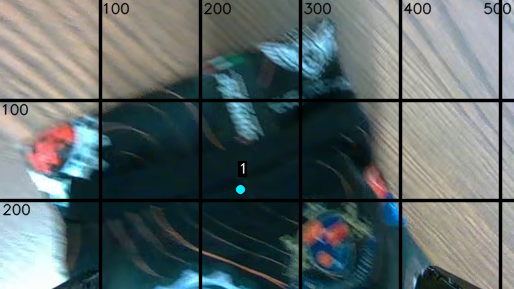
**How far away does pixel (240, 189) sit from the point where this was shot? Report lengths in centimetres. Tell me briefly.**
I'd estimate 15.0 cm.

